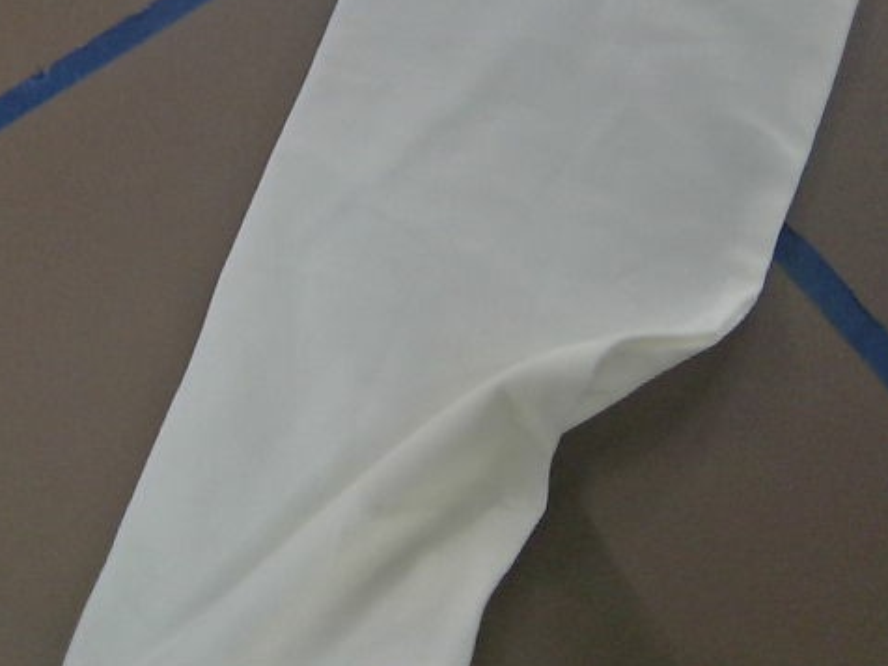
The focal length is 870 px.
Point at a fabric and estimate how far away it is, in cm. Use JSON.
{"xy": [530, 180], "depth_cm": 22.7}
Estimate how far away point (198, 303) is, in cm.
23.0
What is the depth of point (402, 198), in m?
0.23
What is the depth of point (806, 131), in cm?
22.6
